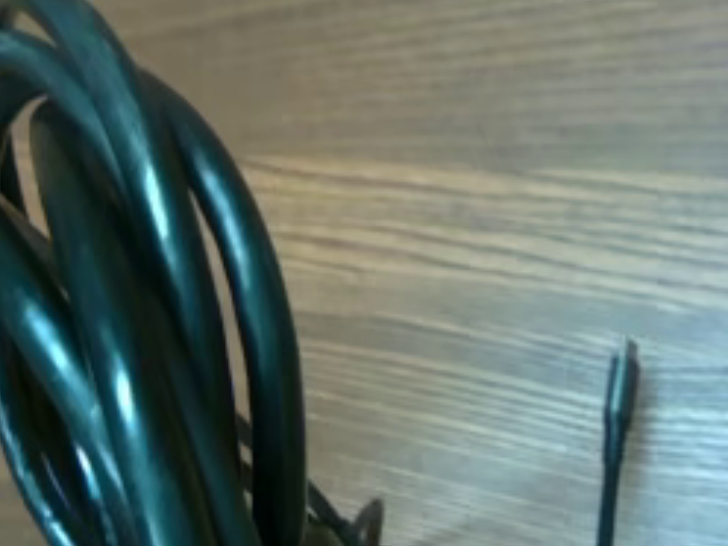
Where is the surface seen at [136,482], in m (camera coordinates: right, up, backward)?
(-0.018, -0.017, -0.075)

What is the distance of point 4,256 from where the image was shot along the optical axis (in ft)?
0.293

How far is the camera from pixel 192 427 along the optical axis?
79 mm

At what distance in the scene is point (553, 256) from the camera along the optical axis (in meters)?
0.390

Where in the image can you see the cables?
(256, 377)

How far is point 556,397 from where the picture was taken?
37.2 cm

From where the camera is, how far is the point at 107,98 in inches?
3.50

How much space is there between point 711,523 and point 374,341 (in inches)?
5.62

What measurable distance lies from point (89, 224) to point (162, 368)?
15 mm

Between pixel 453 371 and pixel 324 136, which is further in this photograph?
pixel 324 136

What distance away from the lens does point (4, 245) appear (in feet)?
0.296

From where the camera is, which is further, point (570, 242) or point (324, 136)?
point (324, 136)

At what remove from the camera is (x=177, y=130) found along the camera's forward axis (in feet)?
0.298

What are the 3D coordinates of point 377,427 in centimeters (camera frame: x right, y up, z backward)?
(0.4, -6.2, -39.3)

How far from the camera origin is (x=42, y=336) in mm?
85

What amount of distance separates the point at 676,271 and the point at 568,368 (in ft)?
0.180

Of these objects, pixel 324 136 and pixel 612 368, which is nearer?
pixel 612 368

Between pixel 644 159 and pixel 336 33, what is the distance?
16.3 cm
